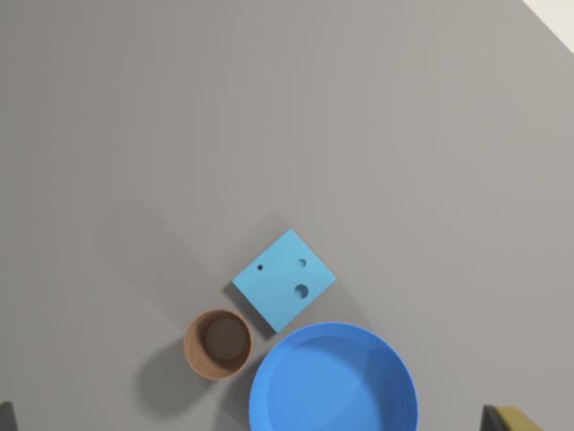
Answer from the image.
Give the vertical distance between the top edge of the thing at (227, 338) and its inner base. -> 46 millimetres
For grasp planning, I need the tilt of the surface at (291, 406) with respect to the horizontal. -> 0°
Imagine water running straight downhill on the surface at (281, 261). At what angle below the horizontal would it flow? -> 0°
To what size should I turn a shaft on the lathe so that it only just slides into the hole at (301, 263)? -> 9 millimetres
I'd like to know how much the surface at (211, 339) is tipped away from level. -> 2°
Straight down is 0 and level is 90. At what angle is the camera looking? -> 11°
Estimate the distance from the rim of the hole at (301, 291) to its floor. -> 7 millimetres
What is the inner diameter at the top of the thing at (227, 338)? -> 54 millimetres
